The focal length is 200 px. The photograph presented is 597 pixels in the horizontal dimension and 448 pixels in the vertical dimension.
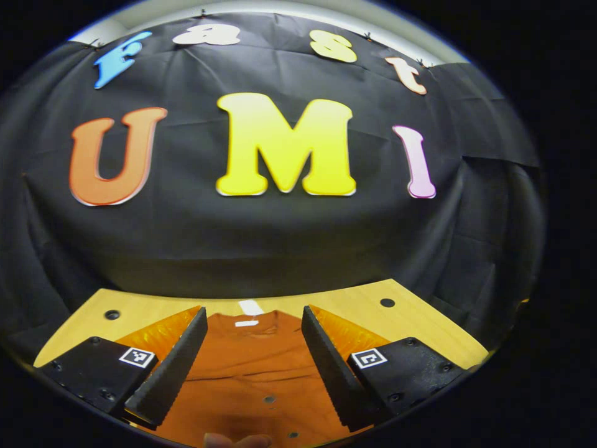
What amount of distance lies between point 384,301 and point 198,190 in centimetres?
62.0

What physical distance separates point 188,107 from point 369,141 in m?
0.482

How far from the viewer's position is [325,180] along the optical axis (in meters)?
0.463

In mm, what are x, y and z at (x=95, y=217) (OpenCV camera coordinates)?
(-508, -23, 306)

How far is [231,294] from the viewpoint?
49.3 cm

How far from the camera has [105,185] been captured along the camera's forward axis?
30.8cm

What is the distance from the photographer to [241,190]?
41.5 cm

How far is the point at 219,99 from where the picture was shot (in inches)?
14.40

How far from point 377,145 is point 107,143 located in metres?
0.742

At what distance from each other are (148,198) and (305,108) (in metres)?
0.455

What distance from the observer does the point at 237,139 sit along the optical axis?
0.394 m

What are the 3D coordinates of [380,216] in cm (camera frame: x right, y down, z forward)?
(23.5, -2.5, 53.4)

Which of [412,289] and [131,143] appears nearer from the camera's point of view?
[131,143]

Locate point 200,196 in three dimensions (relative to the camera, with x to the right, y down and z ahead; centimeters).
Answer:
(-21.2, -6.9, 39.4)

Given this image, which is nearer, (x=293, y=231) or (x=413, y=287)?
(x=293, y=231)

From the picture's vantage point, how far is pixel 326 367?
8.1 centimetres

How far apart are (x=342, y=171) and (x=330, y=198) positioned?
0.084m

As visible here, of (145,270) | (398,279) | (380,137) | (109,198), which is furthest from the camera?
(398,279)

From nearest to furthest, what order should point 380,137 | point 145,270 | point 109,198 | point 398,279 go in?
1. point 109,198
2. point 145,270
3. point 380,137
4. point 398,279

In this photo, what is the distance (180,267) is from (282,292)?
0.962ft

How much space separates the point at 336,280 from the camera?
58.2cm

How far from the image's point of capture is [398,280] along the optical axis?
0.665m
